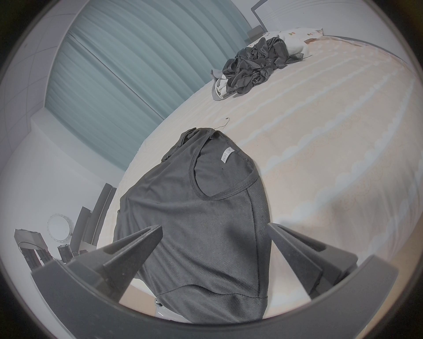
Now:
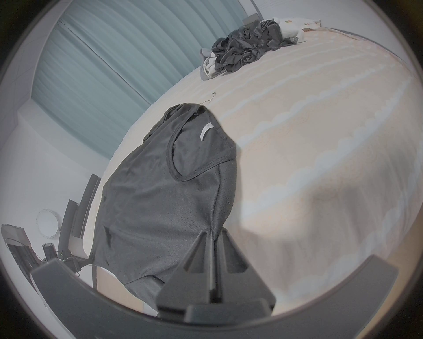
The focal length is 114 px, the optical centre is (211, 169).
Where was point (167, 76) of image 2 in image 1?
[178, 91]
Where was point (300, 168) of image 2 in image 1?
[303, 201]
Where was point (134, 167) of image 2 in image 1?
[155, 186]
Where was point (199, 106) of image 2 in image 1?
[214, 131]
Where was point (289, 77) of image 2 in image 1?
[297, 105]
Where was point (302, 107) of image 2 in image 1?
[309, 141]
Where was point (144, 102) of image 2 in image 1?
[157, 117]
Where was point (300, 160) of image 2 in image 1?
[303, 194]
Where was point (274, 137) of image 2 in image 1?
[283, 171]
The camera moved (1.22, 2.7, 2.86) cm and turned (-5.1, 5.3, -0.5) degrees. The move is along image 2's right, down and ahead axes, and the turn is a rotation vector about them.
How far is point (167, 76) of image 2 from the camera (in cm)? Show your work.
Match in image 1: (178, 91)
Lens distortion: too large to triangulate
Depth by eye ≈ 113.8 cm
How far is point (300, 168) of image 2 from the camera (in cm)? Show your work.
Match in image 1: (303, 201)
Lens distortion: too large to triangulate
Depth by eye ≈ 8.4 cm
